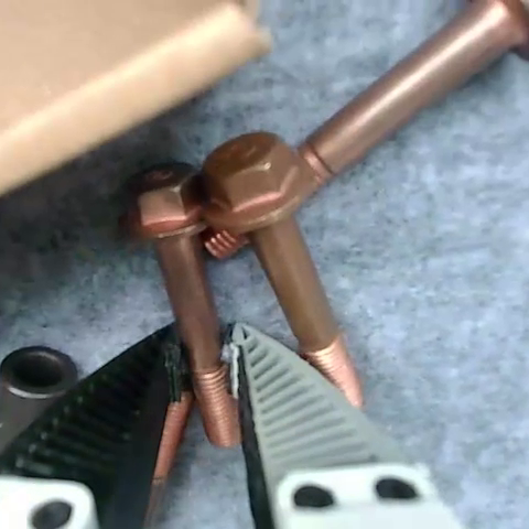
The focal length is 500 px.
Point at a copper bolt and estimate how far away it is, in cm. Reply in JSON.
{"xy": [164, 214], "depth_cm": 10.0}
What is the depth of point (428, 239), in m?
0.11
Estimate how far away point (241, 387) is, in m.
0.11
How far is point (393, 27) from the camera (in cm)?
9.6
